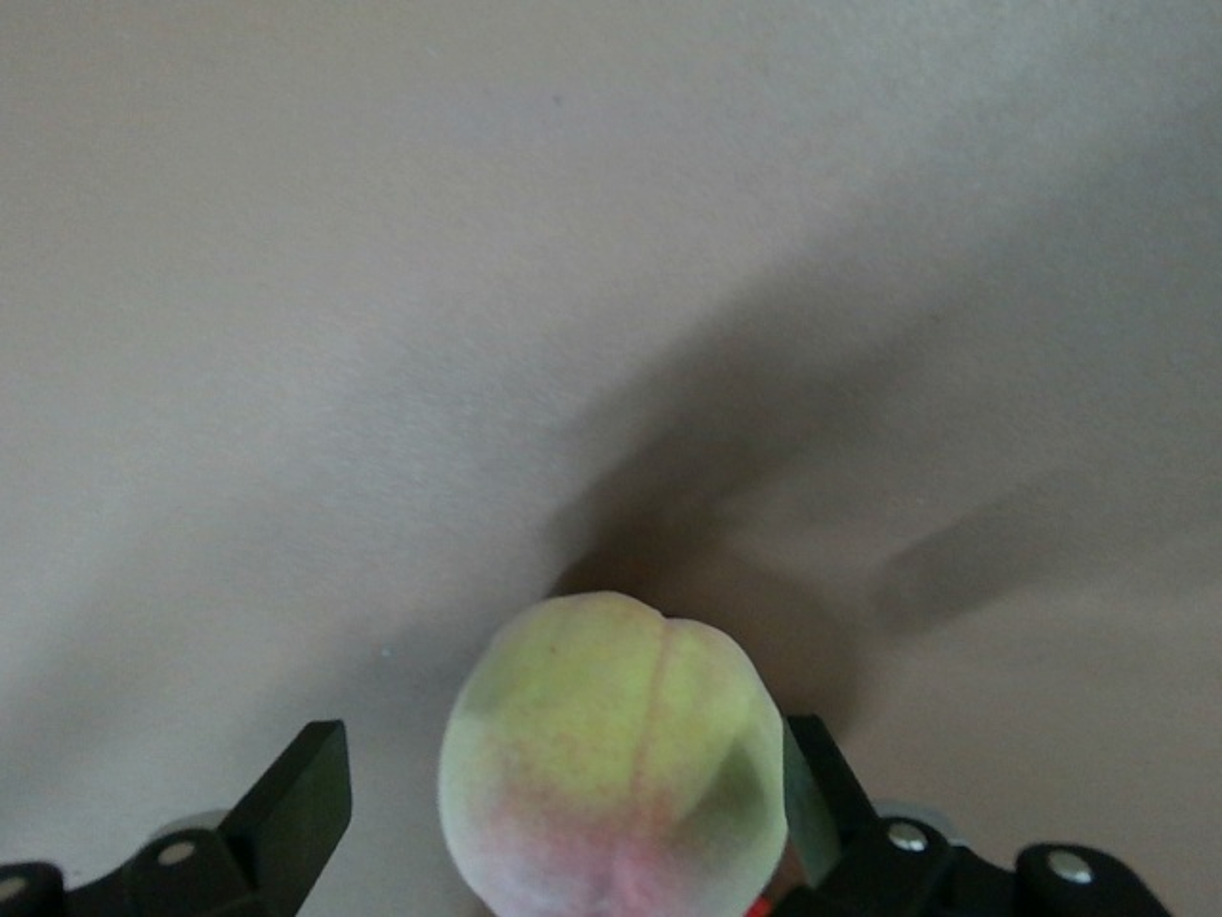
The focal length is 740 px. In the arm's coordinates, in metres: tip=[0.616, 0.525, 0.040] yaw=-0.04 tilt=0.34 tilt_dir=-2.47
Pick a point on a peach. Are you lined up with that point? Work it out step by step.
Peach: pixel (613, 755)
Where the gripper would land: (566, 730)
Offset right in the picture ≈ 0.016 m
Offset up in the picture ≈ 0.012 m (as if seen from straight overhead; perspective puts the point's pixel below the landing spot)
Picture right, in the arm's axes = (cos(yaw), sin(yaw)) = (cos(-0.04), sin(-0.04)) = (0.999, -0.040)
Picture up, in the arm's axes = (-sin(yaw), cos(yaw)) = (0.040, 0.999)
Move = offset right × picture right + offset up × picture up = 0.016 × (0.999, -0.040) + 0.012 × (0.040, 0.999) = (0.016, 0.011) m
Goal = tip + move = (0.616, 0.525) + (0.016, 0.011) = (0.632, 0.536) m
Length of the move = √(0.016² + 0.011²) = 0.019 m
Lined up (within 0.02 m)? 0.019 < 0.02, so yes
